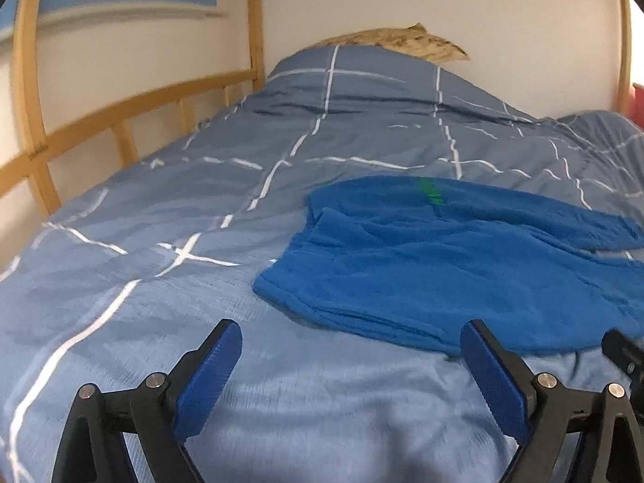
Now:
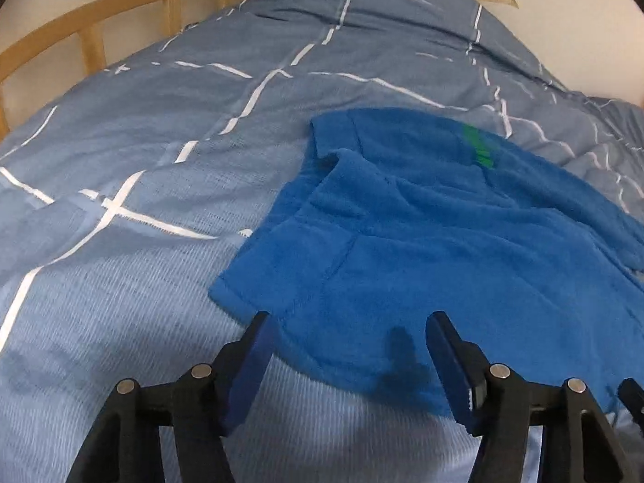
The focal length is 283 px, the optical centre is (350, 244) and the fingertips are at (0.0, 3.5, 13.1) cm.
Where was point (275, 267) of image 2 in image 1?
[289, 272]
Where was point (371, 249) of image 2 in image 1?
[346, 261]
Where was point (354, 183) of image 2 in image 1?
[332, 227]
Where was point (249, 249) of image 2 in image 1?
[275, 264]
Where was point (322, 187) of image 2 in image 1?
[313, 231]
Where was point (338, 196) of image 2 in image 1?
[323, 235]
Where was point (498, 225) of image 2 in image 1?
[437, 237]
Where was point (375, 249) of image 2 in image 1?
[348, 261]
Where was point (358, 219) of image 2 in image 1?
[337, 247]
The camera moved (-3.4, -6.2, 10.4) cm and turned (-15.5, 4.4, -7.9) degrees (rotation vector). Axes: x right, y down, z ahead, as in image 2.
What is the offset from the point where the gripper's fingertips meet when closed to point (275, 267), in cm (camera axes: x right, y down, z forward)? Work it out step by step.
Match in image 1: (289, 272)
Lens distortion: small
With the camera's turn undone = (289, 272) rotated by (15.5, -4.4, 7.9) degrees = (267, 184)
Disparity in y = 184 - 267 = -83 px
Pixels from centre = 184 - 244 = -60 px
Depth = (focal length * move down - pixels from centre * move ahead) / disparity = (283 * (-6.2) - (-60) * 10.4) / (-83) = (-1754.6 - (-624)) / (-83) = -1130.6 / (-83) = 13.6 cm
Right of the camera = (x - centre x) * depth / focal length = (275 - 350) * 13.6 / 283 = -3.6 cm
Down from the camera = (y - centre y) * depth / focal length = (267 - 244) * 13.6 / 283 = 1.1 cm
Offset = (right, down, depth) - fingertips = (-3.6, 1.1, 13.6) - (0.0, 3.5, 13.1) = (-3.6, -2.4, 0.5) cm
If I closed now, would that point be between the fingertips? no
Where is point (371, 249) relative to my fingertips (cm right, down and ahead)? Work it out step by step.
Match in image 1: (346, 261)
Lens distortion: small
With the camera's turn undone = (346, 261) rotated by (15.5, -4.4, 7.9) degrees = (327, 181)
Disparity in y = 181 - 249 = -68 px
Pixels from centre = 181 - 244 = -63 px
Depth = (focal length * move down - pixels from centre * move ahead) / disparity = (283 * (-6.2) - (-63) * 10.4) / (-68) = (-1754.6 - (-655.2)) / (-68) = -1099.4 / (-68) = 16.2 cm
Right of the camera = (x - centre x) * depth / focal length = (371 - 350) * 16.2 / 283 = 1.2 cm
Down from the camera = (y - centre y) * depth / focal length = (249 - 244) * 16.2 / 283 = 0.3 cm
Offset = (right, down, depth) - fingertips = (1.2, 0.3, 16.2) - (0.0, 3.5, 13.1) = (1.2, -3.2, 3.1) cm
If I closed now, would that point be between the fingertips? no
